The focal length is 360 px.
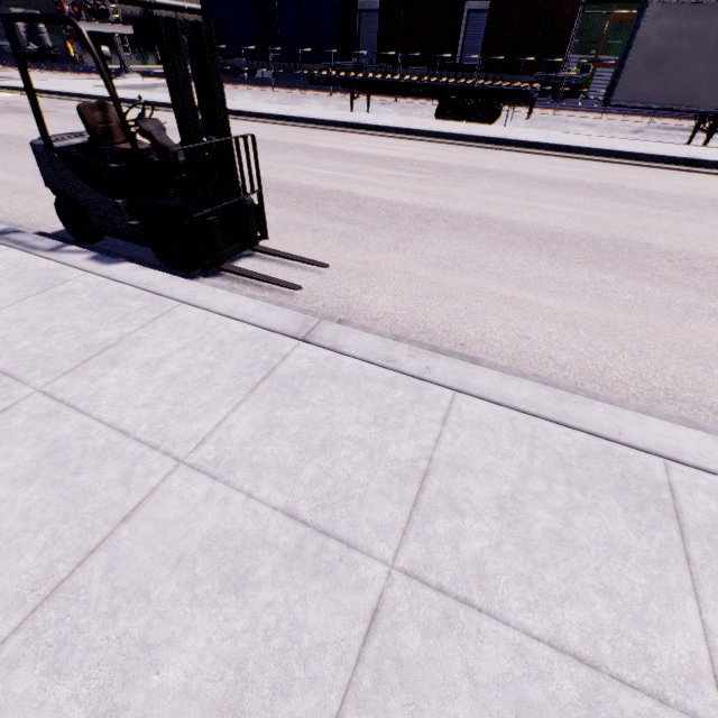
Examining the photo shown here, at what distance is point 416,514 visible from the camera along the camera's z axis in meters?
1.81

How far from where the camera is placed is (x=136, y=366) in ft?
8.48

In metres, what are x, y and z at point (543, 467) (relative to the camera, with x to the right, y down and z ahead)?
(1.06, 0.62, 2.05)

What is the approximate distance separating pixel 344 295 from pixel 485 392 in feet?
6.71

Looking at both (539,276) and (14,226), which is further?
(14,226)

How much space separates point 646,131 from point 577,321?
63.3 ft

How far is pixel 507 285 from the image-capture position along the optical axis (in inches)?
169

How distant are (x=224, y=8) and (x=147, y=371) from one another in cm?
3458

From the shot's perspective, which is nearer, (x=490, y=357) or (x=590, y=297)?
(x=490, y=357)

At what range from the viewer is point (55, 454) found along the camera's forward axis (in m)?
2.00

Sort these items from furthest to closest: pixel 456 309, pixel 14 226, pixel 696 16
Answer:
pixel 696 16
pixel 14 226
pixel 456 309

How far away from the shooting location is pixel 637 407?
2.71 metres

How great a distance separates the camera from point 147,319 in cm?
304

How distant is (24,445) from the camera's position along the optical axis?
2.04 m

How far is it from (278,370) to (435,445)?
1217mm

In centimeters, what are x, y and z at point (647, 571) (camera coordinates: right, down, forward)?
(132, 97, 165)

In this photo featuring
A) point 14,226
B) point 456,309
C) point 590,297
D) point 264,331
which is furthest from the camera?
point 14,226

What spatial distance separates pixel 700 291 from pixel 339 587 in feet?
17.7

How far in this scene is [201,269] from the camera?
401 cm

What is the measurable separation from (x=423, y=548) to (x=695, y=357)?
3.39 meters

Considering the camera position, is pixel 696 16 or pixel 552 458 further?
pixel 696 16

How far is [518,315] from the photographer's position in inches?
149

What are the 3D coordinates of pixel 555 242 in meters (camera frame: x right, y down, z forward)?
(2.95, -1.74, 5.38)
